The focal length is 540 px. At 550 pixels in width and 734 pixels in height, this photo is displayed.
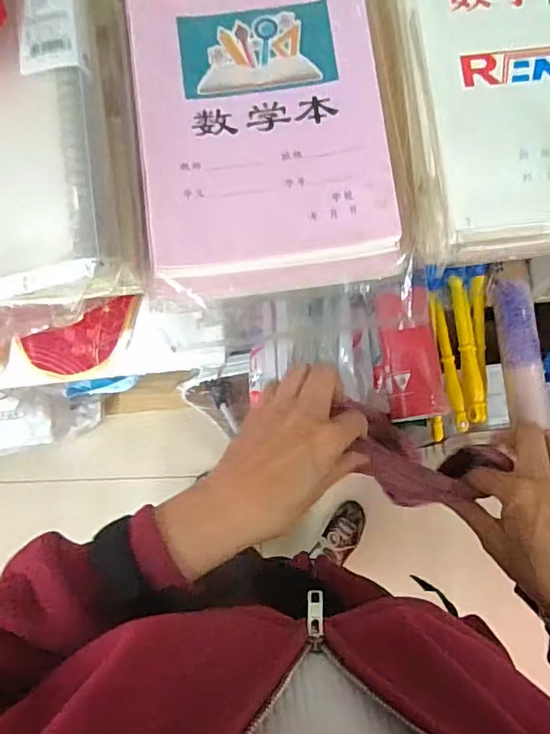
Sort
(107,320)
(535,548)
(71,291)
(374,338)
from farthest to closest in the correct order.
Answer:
1. (374,338)
2. (107,320)
3. (71,291)
4. (535,548)

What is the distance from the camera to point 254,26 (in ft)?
1.51

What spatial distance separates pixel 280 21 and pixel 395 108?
124mm

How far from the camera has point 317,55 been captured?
0.45m

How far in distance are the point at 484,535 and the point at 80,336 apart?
45.1cm

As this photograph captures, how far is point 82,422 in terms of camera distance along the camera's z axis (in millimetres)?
1340

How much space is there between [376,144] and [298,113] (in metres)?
0.07

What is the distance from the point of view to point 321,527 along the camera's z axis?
134.2cm

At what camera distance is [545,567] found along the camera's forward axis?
1.127ft

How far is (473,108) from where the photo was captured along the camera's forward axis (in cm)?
38.9

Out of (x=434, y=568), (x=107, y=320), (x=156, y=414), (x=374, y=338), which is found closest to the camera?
(x=107, y=320)

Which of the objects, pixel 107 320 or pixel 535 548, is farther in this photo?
pixel 107 320

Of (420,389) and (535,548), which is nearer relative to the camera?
(535,548)

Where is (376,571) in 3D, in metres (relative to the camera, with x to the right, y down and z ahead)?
(0.264, 0.529, 1.332)

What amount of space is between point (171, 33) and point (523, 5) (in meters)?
0.27

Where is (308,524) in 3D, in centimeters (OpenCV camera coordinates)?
(8.8, 40.5, 134.3)

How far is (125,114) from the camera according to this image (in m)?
0.44

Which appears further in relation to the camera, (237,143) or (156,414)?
(156,414)

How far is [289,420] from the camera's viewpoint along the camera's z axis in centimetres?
35.7

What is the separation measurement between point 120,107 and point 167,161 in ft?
0.18

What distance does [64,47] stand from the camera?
0.42 m

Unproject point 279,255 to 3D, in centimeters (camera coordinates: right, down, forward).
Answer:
(0.5, -8.1, 41.3)

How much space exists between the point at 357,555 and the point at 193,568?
114.0 cm
